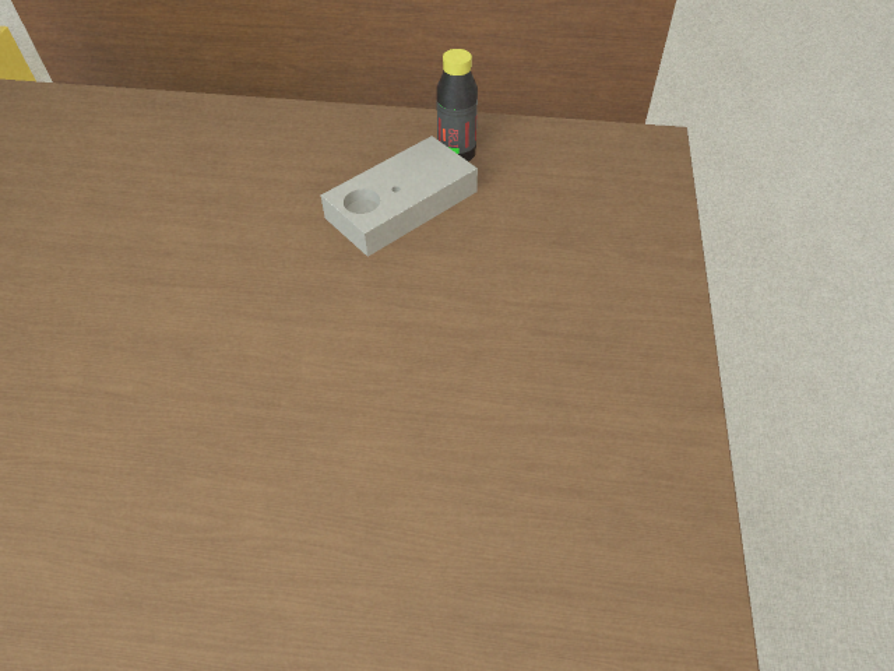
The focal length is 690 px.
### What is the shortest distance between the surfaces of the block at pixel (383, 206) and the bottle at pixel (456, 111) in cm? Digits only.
0.8

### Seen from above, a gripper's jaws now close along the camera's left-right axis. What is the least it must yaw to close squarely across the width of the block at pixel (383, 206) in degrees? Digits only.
50

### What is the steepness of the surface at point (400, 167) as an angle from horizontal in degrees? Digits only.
0

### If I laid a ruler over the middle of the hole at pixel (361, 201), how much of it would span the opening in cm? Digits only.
3.9

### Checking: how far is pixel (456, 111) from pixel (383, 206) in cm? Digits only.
14.0

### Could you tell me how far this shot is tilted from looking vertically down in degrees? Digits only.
38

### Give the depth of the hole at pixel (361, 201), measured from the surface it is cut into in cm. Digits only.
1.5

